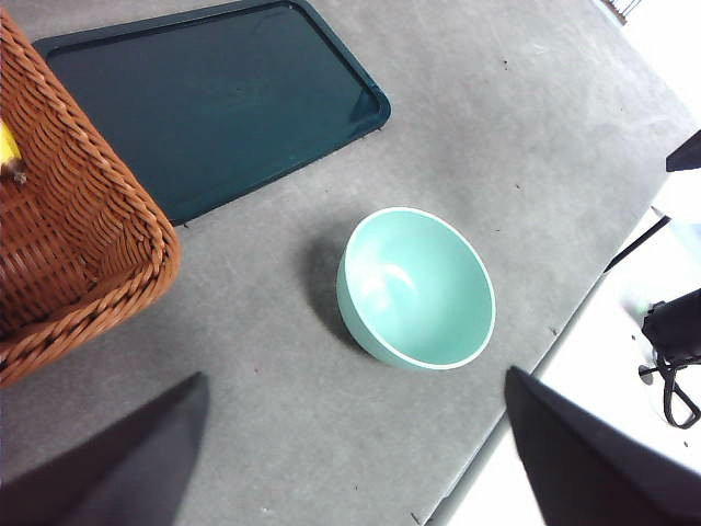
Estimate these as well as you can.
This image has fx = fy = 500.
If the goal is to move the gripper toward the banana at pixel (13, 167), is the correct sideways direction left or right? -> left
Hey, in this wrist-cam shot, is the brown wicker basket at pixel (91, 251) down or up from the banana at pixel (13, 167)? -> down
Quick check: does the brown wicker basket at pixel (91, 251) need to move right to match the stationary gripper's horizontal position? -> yes
